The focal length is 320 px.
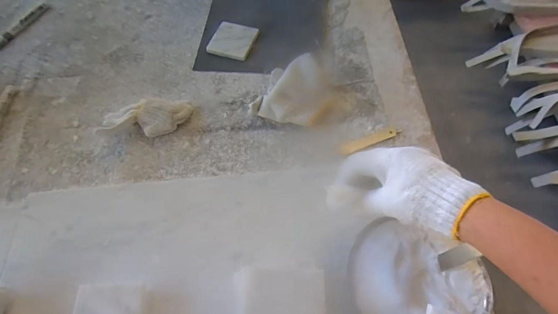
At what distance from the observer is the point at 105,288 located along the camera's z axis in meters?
0.36

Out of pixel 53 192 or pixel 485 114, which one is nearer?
pixel 53 192

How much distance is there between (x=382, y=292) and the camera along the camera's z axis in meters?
0.34

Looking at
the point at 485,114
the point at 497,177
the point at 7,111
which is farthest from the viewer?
the point at 485,114

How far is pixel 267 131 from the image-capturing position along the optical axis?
0.51 meters

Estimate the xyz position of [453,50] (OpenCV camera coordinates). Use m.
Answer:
(0.826, -0.503, 1.504)

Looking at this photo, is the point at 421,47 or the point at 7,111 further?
the point at 421,47

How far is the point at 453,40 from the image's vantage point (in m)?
1.51

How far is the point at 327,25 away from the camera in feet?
1.98

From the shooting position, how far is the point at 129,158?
1.643 feet

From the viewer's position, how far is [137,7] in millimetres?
662

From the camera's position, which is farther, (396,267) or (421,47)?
(421,47)

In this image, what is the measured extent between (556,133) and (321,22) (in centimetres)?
119.7

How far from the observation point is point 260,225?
17.12 inches

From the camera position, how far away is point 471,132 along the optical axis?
1.44 metres

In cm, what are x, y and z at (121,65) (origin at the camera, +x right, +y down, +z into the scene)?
(-29.3, -17.1, 59.2)

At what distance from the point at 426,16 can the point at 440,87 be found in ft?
1.19

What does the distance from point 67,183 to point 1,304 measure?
0.17 m

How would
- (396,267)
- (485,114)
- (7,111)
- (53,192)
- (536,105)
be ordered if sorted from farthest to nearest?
1. (485,114)
2. (536,105)
3. (7,111)
4. (53,192)
5. (396,267)

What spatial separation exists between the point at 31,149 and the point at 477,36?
1.98 m

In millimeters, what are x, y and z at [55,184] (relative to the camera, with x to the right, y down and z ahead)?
(-338, 41, 481)

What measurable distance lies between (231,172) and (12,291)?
1.020 ft

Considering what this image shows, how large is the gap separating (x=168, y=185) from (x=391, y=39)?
0.47m
